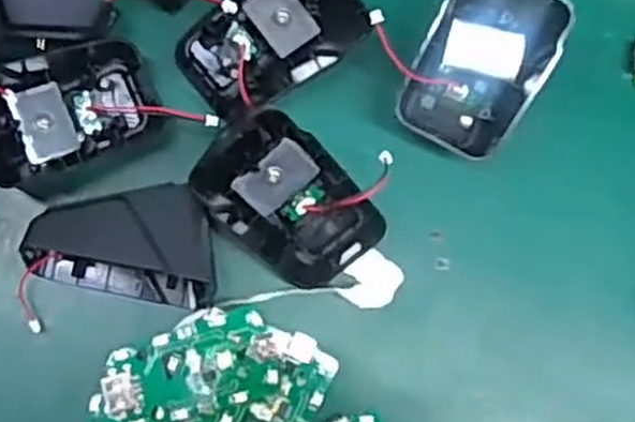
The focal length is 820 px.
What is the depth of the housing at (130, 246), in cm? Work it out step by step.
Endpoints: (21, 258), (212, 238)
Real size: about 7.0 cm
Size in pixels = sqrt((212 - 21)^2 + (258 - 238)^2) = 192 px
Distance from the camera = focal length * real size / size in pixels = 820 * 7.0 / 192 = 29.9 cm
